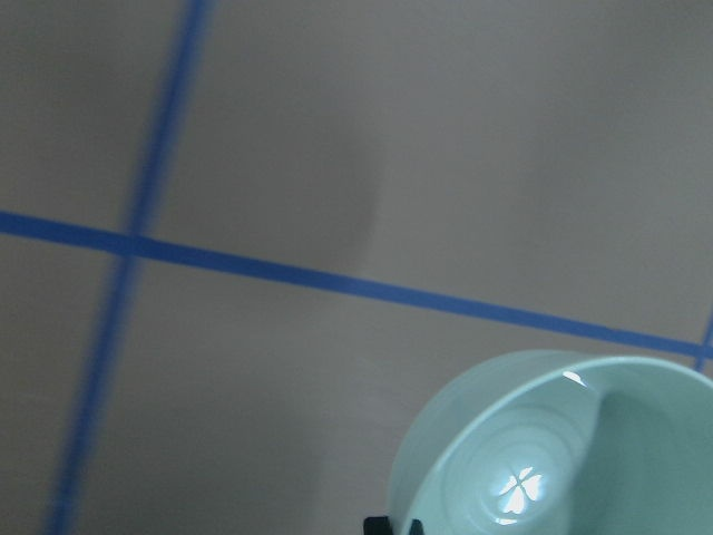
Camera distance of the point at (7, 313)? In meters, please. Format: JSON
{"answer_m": 0.232}
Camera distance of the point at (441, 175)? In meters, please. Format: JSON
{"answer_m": 0.284}
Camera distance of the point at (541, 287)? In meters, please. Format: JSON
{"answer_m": 0.317}
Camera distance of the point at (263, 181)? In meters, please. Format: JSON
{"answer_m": 0.255}
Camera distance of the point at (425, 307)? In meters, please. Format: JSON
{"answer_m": 0.296}
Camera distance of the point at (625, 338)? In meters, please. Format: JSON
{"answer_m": 0.345}
